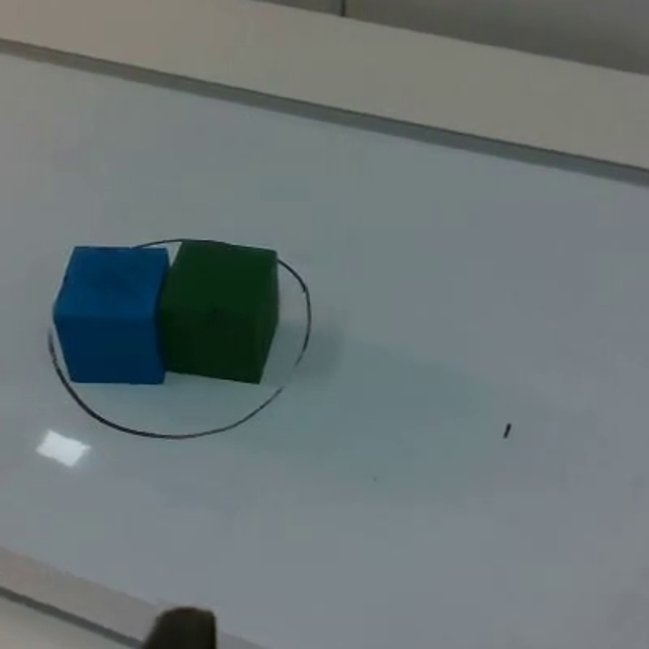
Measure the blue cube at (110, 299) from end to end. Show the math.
Physical size: about 6.6 cm
Opposite edges: (108, 381), (112, 248)
Size in the image = sqrt((112 - 108)^2 + (381 - 248)^2) = 133 px
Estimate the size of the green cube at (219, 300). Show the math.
Physical size: about 6.6 cm
Opposite edges: (210, 377), (227, 245)
Size in the image = sqrt((227 - 210)^2 + (377 - 245)^2) = 133 px
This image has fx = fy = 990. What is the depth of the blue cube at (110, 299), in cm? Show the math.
Distance = focal length * physical size / size in the image = 990 * 6.6 / 133 = 49.1 cm
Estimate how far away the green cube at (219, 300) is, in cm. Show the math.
Distance = focal length * physical size / size in the image = 990 * 6.6 / 133 = 49.1 cm
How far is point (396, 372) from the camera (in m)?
0.499
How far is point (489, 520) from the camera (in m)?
0.439
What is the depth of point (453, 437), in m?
0.470
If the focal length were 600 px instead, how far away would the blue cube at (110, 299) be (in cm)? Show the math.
Distance = focal length * physical size / size in the image = 600 * 6.6 / 133 = 29.8 cm
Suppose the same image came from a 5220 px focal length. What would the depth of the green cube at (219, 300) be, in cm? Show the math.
Distance = focal length * physical size / size in the image = 5220 * 6.6 / 133 = 259.0 cm
